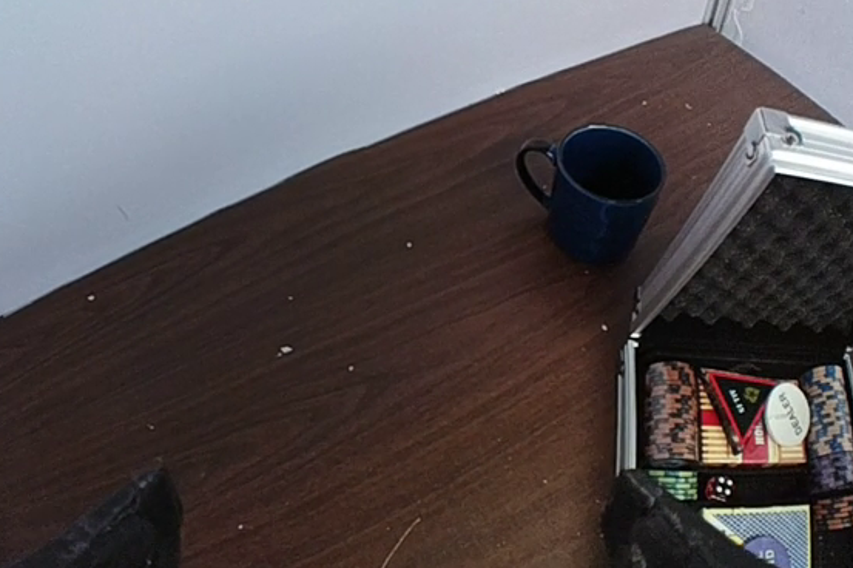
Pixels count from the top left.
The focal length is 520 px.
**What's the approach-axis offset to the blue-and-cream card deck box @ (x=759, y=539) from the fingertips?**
75 millimetres.

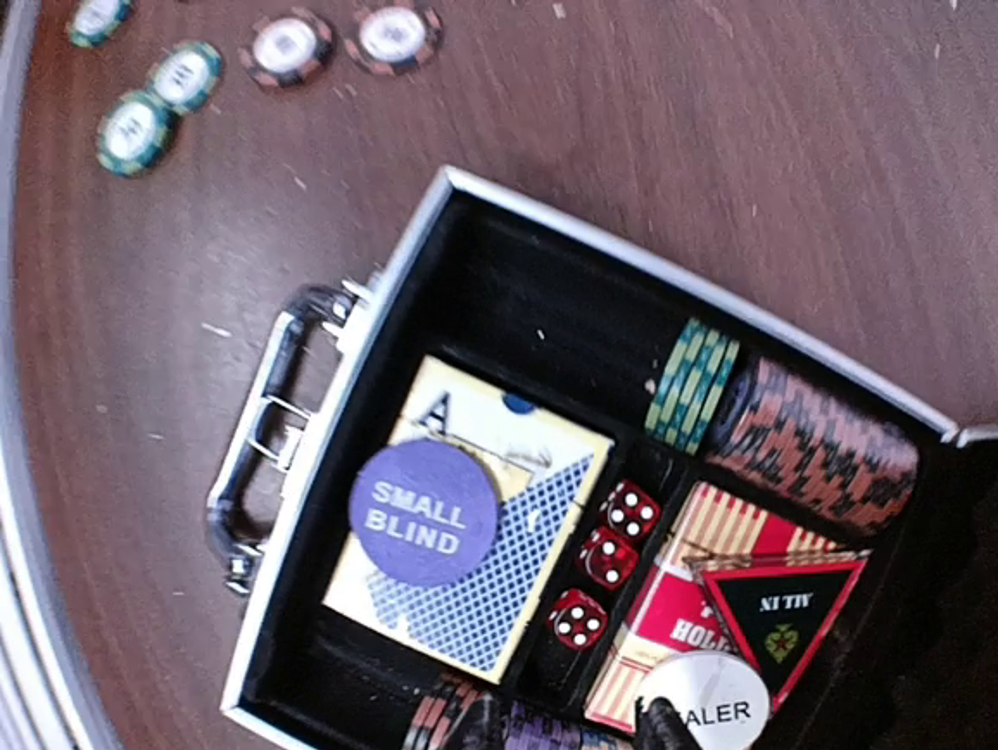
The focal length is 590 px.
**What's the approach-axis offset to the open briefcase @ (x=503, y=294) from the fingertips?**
139 millimetres.

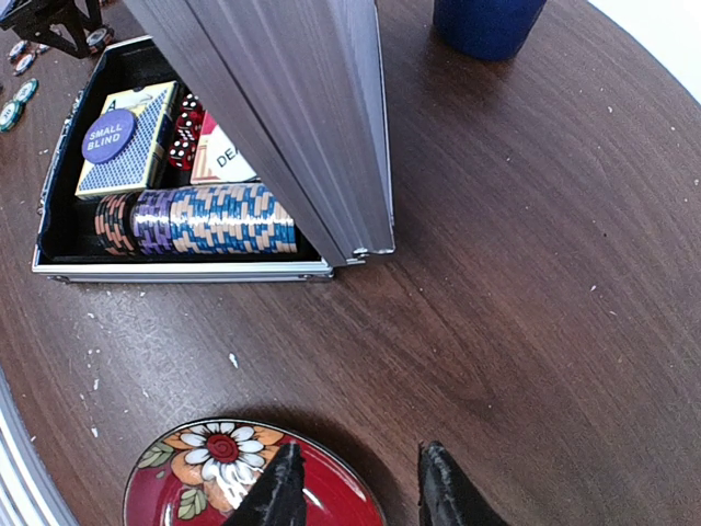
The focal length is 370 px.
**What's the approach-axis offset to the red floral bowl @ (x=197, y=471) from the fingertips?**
49 millimetres.

